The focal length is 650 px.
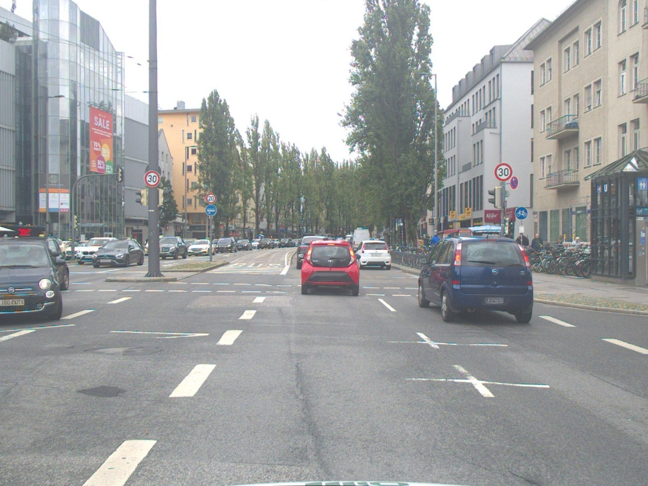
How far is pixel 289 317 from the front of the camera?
12.5 meters

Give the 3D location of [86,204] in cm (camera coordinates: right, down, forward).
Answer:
(-2578, -401, 7073)

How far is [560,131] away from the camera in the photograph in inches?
1992

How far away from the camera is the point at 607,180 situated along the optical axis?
2247 centimetres

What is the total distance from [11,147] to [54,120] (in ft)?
16.8

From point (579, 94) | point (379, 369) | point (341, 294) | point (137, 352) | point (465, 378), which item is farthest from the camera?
point (579, 94)

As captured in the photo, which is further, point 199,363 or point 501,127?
point 501,127

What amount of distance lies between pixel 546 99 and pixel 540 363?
173 ft

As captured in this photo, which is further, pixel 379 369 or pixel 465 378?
pixel 379 369

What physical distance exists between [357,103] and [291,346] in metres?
55.6

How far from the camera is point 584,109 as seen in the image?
48.6 m

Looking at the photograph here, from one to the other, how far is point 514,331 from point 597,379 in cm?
386

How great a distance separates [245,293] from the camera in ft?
56.8

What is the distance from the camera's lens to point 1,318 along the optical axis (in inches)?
477

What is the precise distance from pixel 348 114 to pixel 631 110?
89.5 ft

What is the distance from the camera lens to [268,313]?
13126 millimetres

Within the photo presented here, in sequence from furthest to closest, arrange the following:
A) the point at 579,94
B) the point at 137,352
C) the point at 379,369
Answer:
the point at 579,94
the point at 137,352
the point at 379,369

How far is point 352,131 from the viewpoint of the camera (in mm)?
65839

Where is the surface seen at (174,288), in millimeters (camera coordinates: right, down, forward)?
(-4362, 1281, 19112)

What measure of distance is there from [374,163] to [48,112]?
31.5 m

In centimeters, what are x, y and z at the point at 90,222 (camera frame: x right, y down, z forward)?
(-2564, -216, 7168)

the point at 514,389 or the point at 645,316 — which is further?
the point at 645,316

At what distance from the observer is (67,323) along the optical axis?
463 inches
